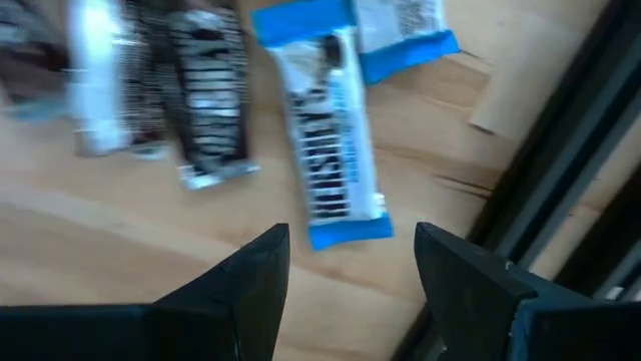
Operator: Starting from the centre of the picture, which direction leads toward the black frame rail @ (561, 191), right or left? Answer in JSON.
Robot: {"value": "right"}
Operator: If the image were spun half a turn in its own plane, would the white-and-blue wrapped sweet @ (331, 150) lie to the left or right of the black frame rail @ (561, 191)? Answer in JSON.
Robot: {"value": "right"}
